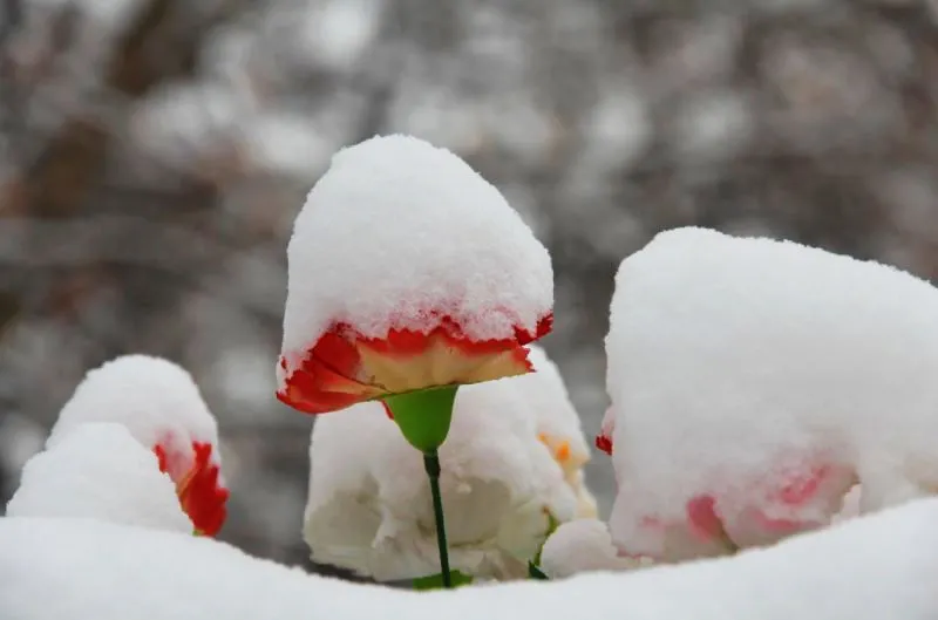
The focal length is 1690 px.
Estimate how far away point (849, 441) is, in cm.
32.4
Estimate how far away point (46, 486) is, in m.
0.361
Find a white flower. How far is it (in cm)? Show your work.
Pixel: (398, 489)
Opposite edges: (308, 503), (562, 477)
Size in pixels = √((562 - 308)² + (503 - 477)²) = 255 px
Real size ≈ 7.0 cm
Distance from the camera = focal length · real size / size in pixels = 1690 · 7.0 / 255 = 46.4 cm
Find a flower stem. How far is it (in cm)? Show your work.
Pixel: (439, 513)
Opposite edges: (430, 450), (448, 587)
Size in pixels = √((448 - 430)² + (587 - 450)²) = 138 px
Real size ≈ 3.3 cm
Distance from the camera = focal length · real size / size in pixels = 1690 · 3.3 / 138 = 40.4 cm
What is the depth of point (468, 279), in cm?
36.6
